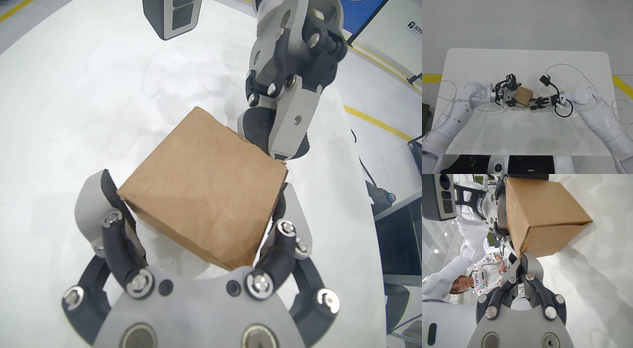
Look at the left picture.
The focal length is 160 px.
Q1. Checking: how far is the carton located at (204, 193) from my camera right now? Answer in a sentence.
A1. In this image, the depth of the carton located at (204, 193) is roughly 9.1 cm.

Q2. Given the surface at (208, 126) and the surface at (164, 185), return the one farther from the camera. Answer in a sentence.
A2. Given the surface at (208, 126) and the surface at (164, 185), the farther one from the lens is the surface at (208, 126).

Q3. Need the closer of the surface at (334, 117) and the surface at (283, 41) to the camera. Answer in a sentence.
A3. Between the surface at (334, 117) and the surface at (283, 41), the one that comes first in depth is the surface at (283, 41).

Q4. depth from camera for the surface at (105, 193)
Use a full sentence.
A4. The distance from the camera to the surface at (105, 193) comes out to 8.3 cm.

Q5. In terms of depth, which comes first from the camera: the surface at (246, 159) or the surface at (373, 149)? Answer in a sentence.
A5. Out of the surface at (246, 159) and the surface at (373, 149), closest to the camera is the surface at (246, 159).

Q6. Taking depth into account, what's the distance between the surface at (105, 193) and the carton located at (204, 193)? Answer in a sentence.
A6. Between the surface at (105, 193) and the carton located at (204, 193), the distance is 5.4 cm.

